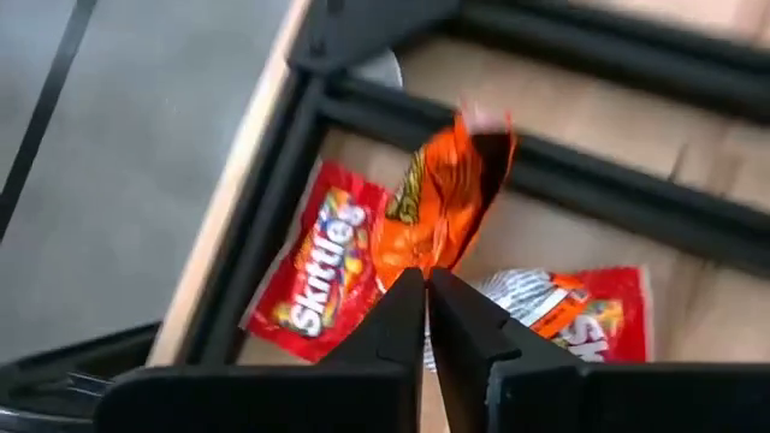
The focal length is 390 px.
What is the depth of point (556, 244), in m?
0.16
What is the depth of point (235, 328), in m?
0.17
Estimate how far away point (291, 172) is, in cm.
16.9
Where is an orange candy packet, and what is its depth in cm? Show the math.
Pixel: (442, 194)
Endpoints: (403, 180), (479, 226)
Size in the image = sqrt((479 - 403)**2 + (226 - 180)**2) = 89 px
Physical size ~ 3.0 cm
Depth = focal length * physical size / size in the image = 390 * 3.0 / 89 = 13.1 cm
